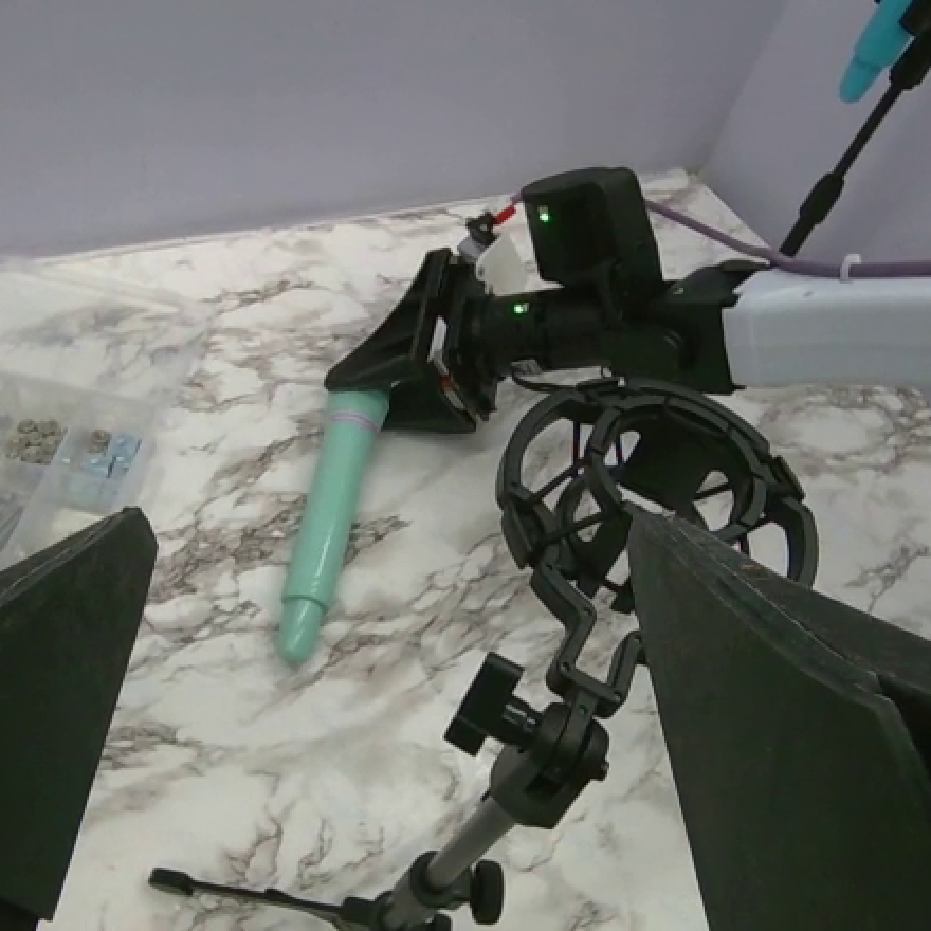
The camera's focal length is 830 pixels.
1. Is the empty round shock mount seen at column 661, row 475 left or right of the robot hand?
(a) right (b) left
a
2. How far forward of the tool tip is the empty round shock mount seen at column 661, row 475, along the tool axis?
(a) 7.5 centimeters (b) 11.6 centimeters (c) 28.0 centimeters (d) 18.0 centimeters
a
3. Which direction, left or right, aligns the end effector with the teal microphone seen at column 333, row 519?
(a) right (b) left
b
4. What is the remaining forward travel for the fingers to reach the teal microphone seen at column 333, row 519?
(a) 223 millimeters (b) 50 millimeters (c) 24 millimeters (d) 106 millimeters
a
